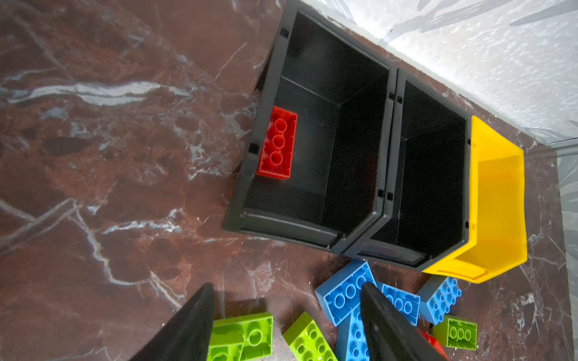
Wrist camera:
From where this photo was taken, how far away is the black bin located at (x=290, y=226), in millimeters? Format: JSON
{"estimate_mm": 174}

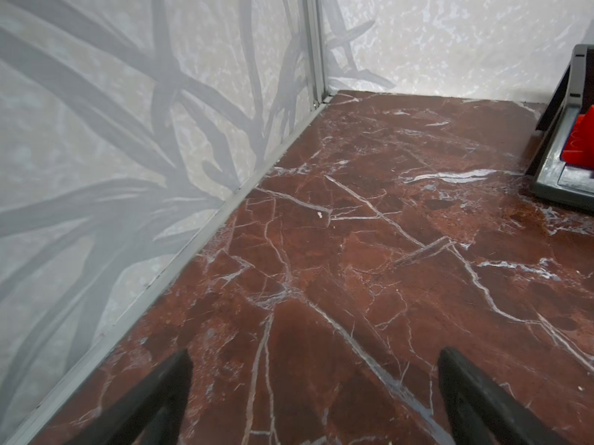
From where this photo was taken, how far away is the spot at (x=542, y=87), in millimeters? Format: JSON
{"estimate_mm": 343}

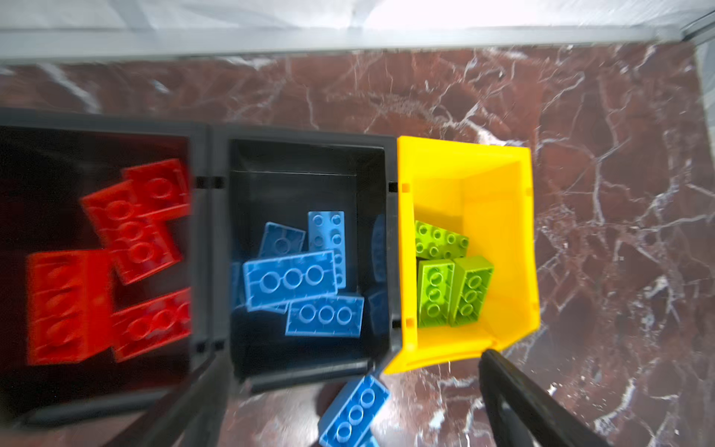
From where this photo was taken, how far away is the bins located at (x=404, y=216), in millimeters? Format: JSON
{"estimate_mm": 178}

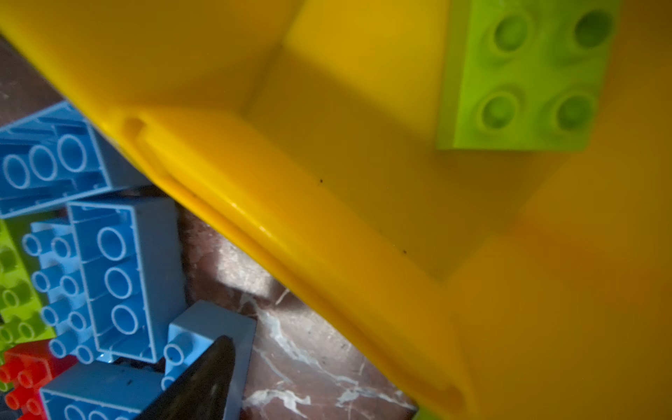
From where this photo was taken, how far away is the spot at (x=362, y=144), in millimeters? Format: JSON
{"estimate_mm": 88}

